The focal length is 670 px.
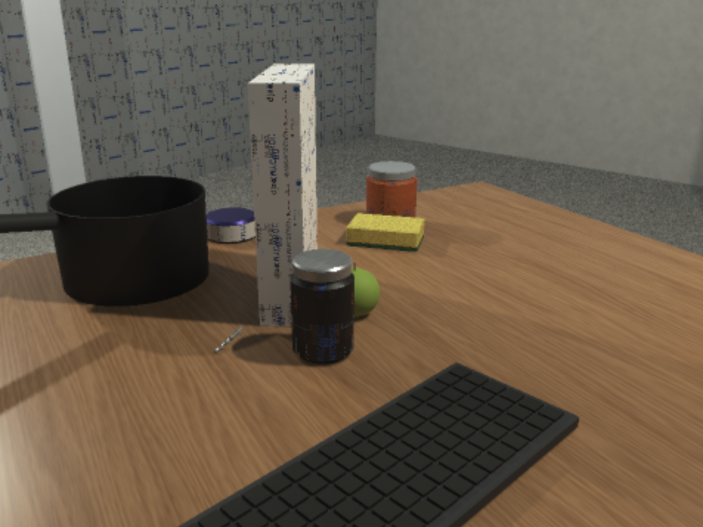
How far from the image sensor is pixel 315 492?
1.608 ft

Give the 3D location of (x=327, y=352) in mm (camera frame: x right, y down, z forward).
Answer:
(-25, 90, 680)

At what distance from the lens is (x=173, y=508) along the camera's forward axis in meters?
0.494

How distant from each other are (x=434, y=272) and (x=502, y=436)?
1.268 feet

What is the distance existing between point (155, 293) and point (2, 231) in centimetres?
18.8

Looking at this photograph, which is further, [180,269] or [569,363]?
[180,269]

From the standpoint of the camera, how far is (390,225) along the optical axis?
1.011 metres

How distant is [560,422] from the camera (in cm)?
57.9

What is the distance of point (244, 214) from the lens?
104.4 cm

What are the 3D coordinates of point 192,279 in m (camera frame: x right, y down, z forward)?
(-0.206, 0.021, 0.858)

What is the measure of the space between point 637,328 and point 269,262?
1.380ft

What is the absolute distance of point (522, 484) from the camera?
1.726ft

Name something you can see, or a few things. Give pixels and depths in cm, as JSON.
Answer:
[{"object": "jar", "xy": [322, 306], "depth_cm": 66.0}, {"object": "box", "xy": [282, 180], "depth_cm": 70.3}, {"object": "can", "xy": [231, 225], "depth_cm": 100.8}, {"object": "sponge", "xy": [386, 232], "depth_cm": 99.2}]

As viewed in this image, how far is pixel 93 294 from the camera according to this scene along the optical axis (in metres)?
0.811

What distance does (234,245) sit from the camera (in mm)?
1015

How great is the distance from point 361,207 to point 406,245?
230 mm
